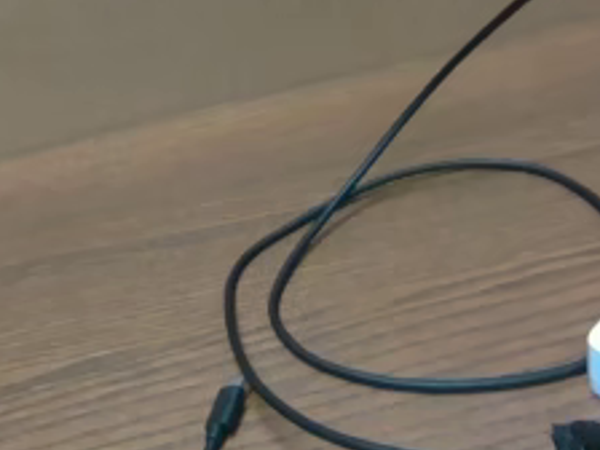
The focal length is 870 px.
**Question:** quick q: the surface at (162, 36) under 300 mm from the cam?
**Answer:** No.

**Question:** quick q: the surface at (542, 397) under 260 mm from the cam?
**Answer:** No.

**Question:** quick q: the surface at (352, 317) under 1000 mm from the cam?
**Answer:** Yes.

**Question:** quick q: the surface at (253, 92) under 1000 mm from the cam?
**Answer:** Yes.

